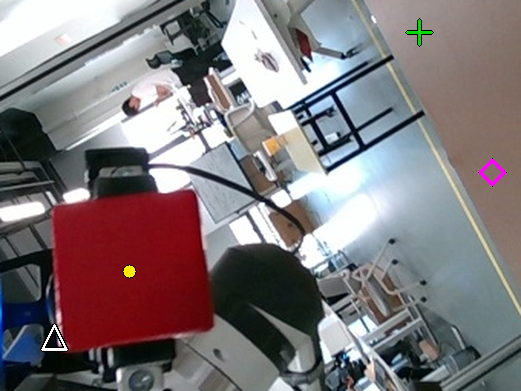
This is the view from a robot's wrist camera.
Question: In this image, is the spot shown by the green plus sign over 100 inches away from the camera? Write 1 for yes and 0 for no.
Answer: 0

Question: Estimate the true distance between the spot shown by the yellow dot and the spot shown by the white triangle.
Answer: Approx. 3.0 inches.

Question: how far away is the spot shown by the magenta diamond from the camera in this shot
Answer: Approx. 51.8 inches.

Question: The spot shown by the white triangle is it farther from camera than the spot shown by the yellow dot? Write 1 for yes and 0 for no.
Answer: 1

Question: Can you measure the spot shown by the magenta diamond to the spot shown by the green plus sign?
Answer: Approx. 13.9 inches.

